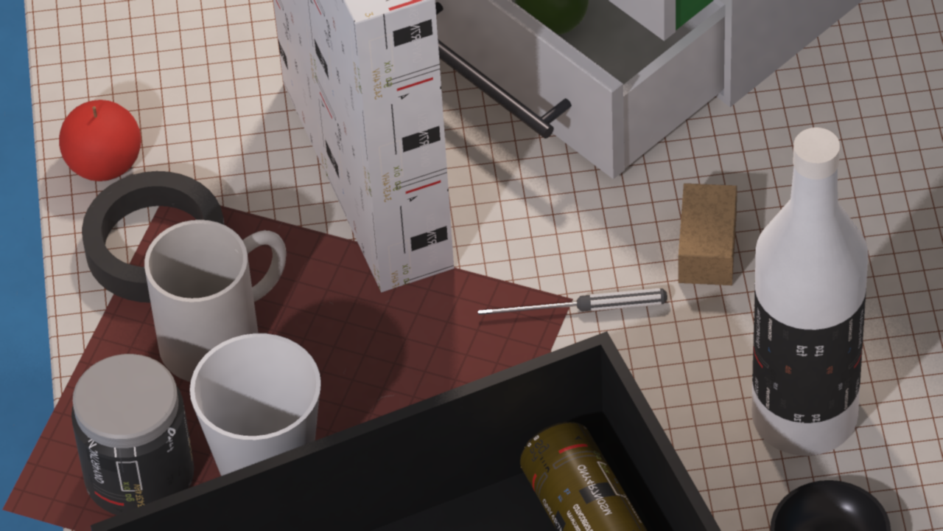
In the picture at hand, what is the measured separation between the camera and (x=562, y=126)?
298.8 centimetres

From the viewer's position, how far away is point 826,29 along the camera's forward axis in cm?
306.9

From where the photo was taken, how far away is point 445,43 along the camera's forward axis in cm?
305.1

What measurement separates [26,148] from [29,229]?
0.337 ft

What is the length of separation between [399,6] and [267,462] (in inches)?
12.61

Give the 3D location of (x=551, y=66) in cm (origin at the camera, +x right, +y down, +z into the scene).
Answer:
(5.9, -14.6, 294.4)

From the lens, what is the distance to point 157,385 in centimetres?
276.5

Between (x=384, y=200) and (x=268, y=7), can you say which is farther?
(x=268, y=7)

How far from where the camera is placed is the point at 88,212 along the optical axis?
2.96 meters

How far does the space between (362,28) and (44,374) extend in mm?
1171

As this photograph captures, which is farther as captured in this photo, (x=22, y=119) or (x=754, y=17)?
(x=22, y=119)

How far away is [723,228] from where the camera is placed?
291.2 cm

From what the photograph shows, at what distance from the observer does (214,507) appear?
2.70m

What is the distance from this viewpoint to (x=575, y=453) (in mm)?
2741

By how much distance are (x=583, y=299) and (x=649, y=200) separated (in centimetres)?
11.3

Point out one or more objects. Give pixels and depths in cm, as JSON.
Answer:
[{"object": "screwdriver", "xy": [600, 302], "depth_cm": 290.5}, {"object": "jar", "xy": [131, 433], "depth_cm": 274.1}]

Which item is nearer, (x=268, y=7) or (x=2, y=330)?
(x=268, y=7)

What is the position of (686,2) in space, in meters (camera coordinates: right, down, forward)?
(0.157, -0.191, 2.907)
